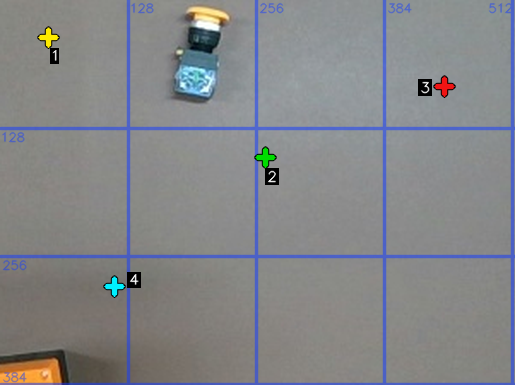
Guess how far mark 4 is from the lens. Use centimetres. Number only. 62.8
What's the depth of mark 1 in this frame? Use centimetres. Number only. 61.2
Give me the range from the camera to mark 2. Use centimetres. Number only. 63.4
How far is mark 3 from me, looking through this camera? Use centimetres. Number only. 64.4
